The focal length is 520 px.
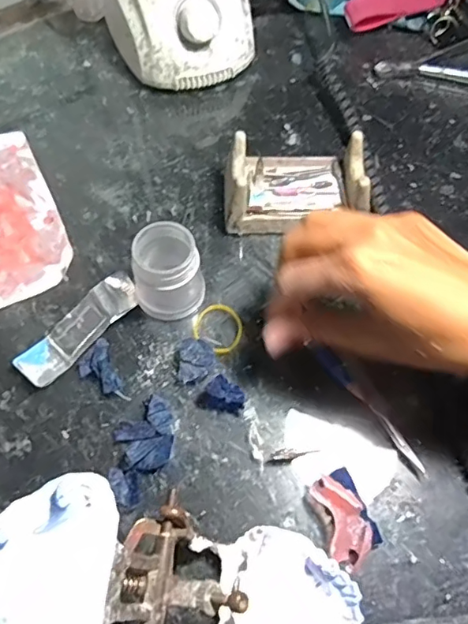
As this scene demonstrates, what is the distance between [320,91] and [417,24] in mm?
126

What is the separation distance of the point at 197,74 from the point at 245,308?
0.664ft

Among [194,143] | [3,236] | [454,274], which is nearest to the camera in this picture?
[454,274]

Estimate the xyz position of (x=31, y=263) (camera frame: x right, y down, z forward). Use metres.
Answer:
(-0.135, -0.033, 0.350)

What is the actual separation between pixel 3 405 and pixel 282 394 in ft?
0.538

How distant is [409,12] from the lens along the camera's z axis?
46.5cm

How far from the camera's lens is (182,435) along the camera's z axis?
30.0 centimetres

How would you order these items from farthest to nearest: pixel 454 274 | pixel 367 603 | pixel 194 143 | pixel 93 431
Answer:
pixel 194 143
pixel 93 431
pixel 367 603
pixel 454 274

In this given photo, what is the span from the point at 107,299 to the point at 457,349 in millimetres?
206

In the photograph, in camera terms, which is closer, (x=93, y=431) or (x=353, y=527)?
(x=353, y=527)

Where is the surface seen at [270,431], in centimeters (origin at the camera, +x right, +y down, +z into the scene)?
(2.1, 7.0, 30.5)

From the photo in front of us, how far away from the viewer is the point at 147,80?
0.418 m

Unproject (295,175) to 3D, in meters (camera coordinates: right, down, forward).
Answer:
(0.045, -0.100, 0.380)

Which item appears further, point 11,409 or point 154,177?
point 154,177

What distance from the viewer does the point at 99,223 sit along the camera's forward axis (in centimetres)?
37.0

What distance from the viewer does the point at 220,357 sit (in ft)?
1.059

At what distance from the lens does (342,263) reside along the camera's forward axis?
23.7 centimetres

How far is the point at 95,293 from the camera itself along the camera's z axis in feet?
1.094

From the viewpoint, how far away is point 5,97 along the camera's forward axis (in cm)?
42.7

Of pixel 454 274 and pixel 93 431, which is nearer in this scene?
pixel 454 274

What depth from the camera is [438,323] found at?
231 millimetres

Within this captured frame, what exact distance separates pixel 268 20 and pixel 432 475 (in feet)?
1.347

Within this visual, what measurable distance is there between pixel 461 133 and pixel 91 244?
11.98 inches
